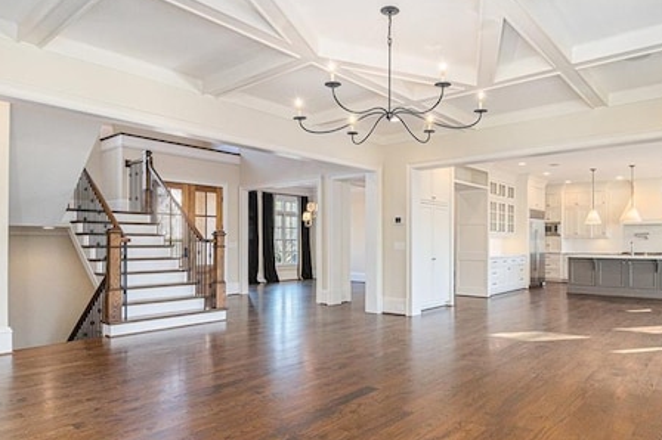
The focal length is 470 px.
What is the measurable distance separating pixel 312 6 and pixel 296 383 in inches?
116

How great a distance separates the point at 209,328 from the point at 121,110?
9.64ft

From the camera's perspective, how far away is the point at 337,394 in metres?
3.46

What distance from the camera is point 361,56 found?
4.36m

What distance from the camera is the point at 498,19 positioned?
3.47m

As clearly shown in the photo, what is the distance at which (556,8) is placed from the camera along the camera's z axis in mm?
3489

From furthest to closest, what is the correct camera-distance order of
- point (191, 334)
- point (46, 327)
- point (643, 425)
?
point (46, 327) → point (191, 334) → point (643, 425)

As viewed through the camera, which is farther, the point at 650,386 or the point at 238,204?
the point at 238,204

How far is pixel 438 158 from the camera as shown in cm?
693

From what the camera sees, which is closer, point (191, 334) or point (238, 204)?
point (191, 334)

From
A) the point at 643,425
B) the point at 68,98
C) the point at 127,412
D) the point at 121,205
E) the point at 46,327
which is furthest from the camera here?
the point at 121,205

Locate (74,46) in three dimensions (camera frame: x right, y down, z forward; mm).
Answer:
(-2209, -1500, 4424)

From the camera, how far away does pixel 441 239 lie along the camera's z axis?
8187mm

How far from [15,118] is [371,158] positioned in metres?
4.54

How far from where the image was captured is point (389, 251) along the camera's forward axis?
25.2ft

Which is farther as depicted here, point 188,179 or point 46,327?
point 188,179

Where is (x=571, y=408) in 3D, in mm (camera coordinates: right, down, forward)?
(1661, 1302, 3023)

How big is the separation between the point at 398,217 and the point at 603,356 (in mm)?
3831

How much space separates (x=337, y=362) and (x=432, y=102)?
9.98 ft

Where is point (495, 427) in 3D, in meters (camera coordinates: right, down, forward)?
(1.02, 1.29, 2.75)

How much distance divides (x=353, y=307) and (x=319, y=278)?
3.18 feet

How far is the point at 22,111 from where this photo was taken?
532 centimetres

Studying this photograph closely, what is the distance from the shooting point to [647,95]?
16.3ft
